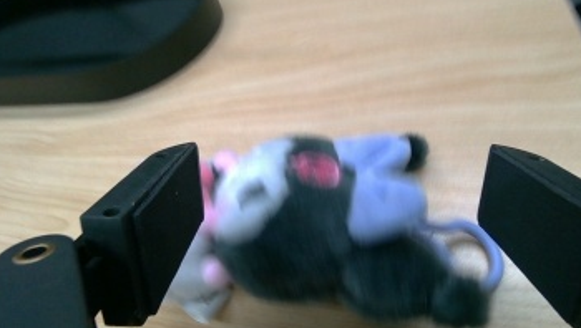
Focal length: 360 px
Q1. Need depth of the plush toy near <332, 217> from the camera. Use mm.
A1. ~112 mm

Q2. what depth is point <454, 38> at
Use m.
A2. ~0.219 m

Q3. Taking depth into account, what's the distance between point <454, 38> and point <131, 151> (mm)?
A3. ~214 mm

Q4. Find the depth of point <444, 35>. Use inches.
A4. ~8.8 in

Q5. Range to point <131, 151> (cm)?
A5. ~23.0 cm

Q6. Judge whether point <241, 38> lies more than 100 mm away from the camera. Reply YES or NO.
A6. YES

